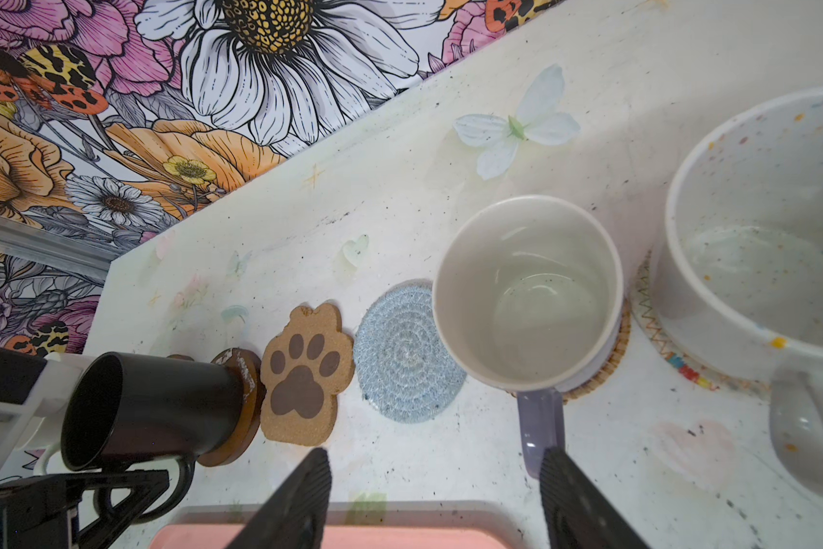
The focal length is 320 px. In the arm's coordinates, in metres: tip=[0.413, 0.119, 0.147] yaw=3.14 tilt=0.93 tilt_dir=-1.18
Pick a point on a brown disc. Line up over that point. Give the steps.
Brown disc: at (249, 399)
Spot straight below the gripper: (535, 434)
Error right in the picture ≈ -0.269 m
Error up in the picture ≈ 0.021 m
Picture right, in the arm's axes = (cos(yaw), sin(yaw)) = (cos(3.14), sin(3.14)) = (-1.000, 0.002)
Picture up, in the arm's axes = (-sin(yaw), cos(yaw)) = (-0.002, -1.000)
Move = error right × picture right + error up × picture up = -0.269 × (-1.000, 0.002) + 0.021 × (-0.002, -1.000) = (0.269, -0.022) m
Goal = tip + move = (0.413, 0.119) + (0.269, -0.022) = (0.682, 0.097) m
Length of the move = √(0.269² + (-0.022)²) = 0.270 m
Lined up before moving (within 0.02 m)? 0.270 ≥ 0.02, so no
